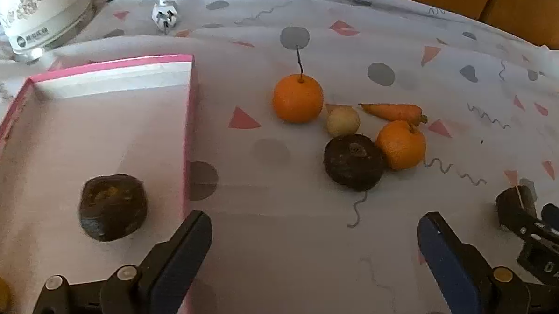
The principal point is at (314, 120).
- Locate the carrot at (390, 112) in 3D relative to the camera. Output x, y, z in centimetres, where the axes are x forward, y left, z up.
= (24.8, -6.8, 1.8)
